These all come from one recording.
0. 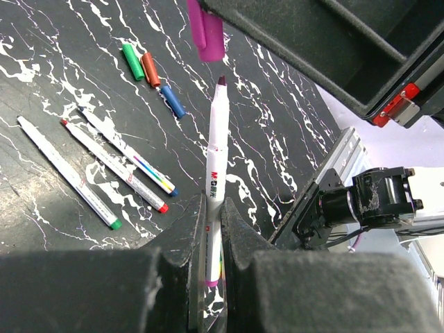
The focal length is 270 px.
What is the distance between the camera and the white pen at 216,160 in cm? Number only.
12.4
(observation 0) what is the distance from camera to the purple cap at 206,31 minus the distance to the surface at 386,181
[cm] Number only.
-29.2
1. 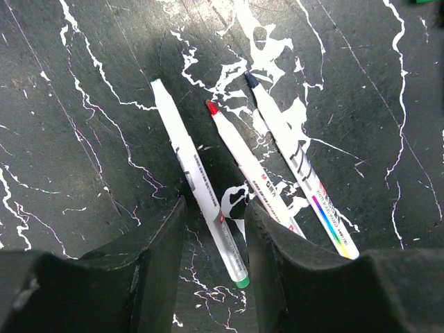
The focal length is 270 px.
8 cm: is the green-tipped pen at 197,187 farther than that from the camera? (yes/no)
yes
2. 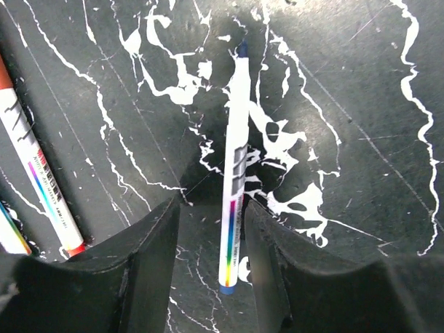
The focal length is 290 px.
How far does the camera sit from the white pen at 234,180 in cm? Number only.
13.7
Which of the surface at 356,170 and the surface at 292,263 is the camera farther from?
surface at 356,170
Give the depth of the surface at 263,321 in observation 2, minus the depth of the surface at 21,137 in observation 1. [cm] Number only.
-4.0
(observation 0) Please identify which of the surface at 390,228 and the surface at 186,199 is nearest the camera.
surface at 186,199
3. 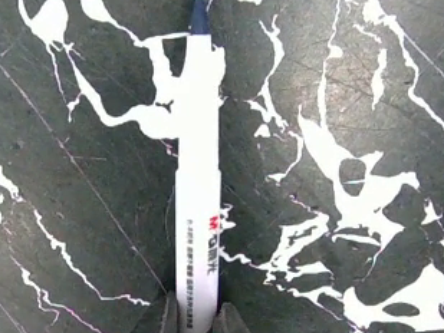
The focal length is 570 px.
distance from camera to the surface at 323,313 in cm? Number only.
14.8
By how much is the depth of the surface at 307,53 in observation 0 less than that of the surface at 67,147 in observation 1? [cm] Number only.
2.7
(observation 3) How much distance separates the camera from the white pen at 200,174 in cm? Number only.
12.4
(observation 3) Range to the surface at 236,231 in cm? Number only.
13.7
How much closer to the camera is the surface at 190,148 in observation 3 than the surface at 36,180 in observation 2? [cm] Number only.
2.4
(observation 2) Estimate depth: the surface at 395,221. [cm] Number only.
14.6
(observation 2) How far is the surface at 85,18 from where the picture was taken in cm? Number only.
12.2
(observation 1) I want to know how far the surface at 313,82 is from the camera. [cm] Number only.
13.1
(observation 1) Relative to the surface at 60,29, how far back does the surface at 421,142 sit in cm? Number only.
3.7
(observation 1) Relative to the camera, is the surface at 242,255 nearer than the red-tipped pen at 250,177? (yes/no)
no
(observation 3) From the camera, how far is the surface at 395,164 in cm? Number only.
13.2
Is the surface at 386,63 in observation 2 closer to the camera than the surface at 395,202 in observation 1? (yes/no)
yes
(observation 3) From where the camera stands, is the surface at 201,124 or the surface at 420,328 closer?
surface at 201,124
